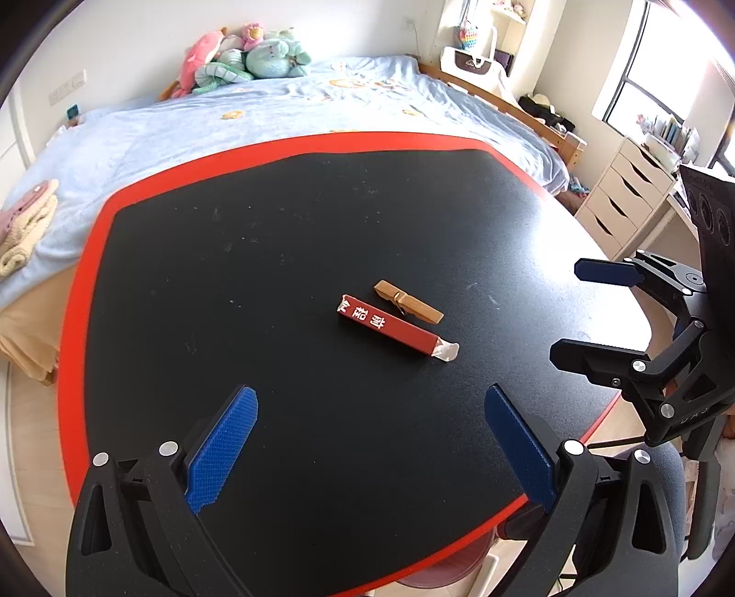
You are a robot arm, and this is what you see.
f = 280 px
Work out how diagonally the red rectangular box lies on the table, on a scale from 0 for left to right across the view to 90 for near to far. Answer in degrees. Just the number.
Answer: 21
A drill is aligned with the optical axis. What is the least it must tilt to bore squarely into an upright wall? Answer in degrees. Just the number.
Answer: 55
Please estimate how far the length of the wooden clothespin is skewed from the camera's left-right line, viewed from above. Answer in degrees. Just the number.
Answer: 38
